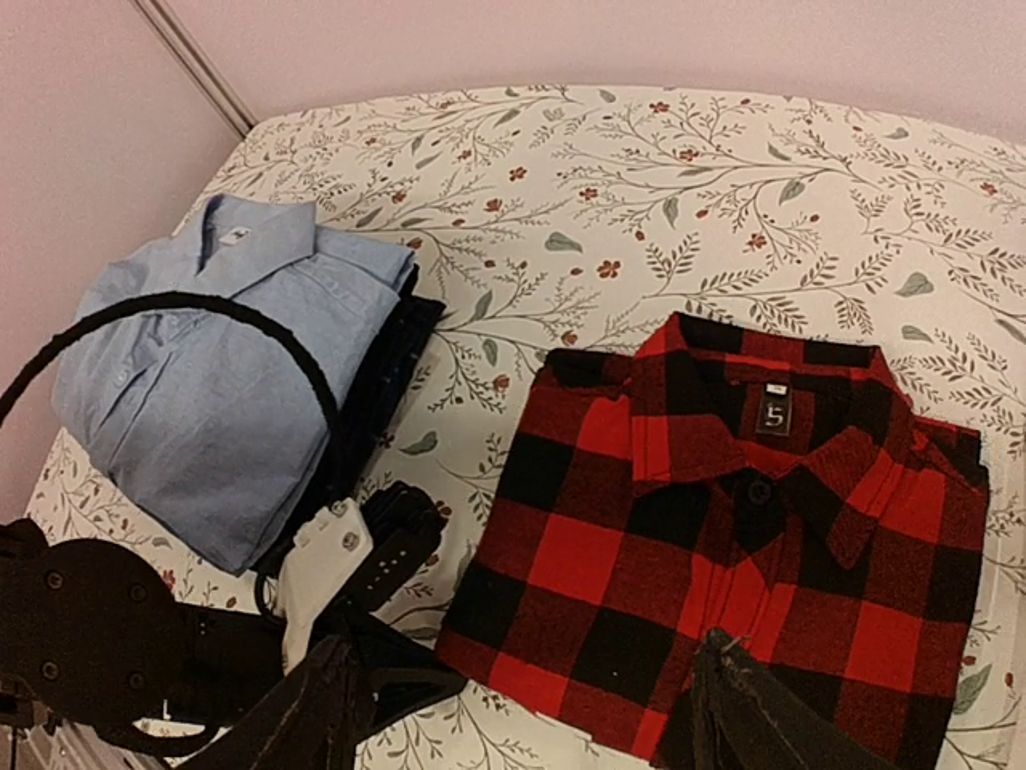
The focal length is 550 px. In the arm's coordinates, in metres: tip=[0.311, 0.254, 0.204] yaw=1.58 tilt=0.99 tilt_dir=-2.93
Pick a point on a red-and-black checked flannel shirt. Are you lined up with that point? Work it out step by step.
Red-and-black checked flannel shirt: at (653, 522)
Where the gripper would land if lowered vertically: (625, 660)
Gap right in the image ≈ 0.019 m
Gap up in the image ≈ 0.064 m
Image right, in the arm's axes = (cos(yaw), sin(yaw)) = (cos(1.58), sin(1.58)) = (-0.009, 1.000)
Image up, in the arm's axes = (-sin(yaw), cos(yaw)) = (-1.000, -0.009)
Move = gap right × image right + gap up × image up = 0.019 × (-0.009, 1.000) + 0.064 × (-1.000, -0.009) = (-0.064, 0.018) m
New position = tip + move = (0.311, 0.254) + (-0.064, 0.018) = (0.247, 0.272) m
Length of the move = √((-0.064)² + 0.018²) = 0.066 m
Lined up (within 0.02 m)? 0.066 ≥ 0.02, so no
